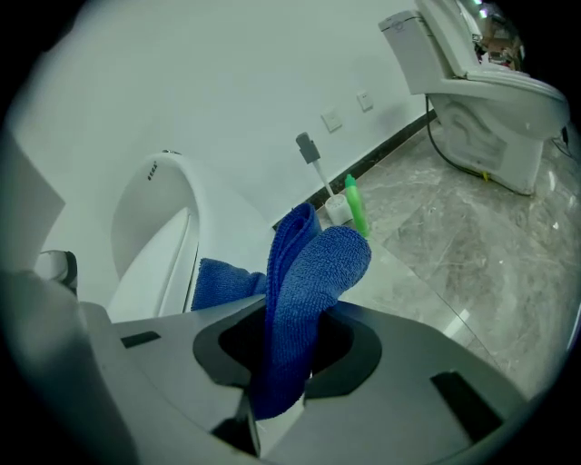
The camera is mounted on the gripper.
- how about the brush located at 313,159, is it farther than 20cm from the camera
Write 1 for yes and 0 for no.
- 1
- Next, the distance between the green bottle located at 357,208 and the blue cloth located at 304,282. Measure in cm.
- Just about 37.6cm.
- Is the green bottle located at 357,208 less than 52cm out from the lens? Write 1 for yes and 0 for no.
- 1
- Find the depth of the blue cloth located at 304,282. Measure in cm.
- It's roughly 8.0cm from the lens.
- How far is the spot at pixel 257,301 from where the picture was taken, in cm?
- I'd say 8.5cm.
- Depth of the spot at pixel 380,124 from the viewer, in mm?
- Approximately 578mm.
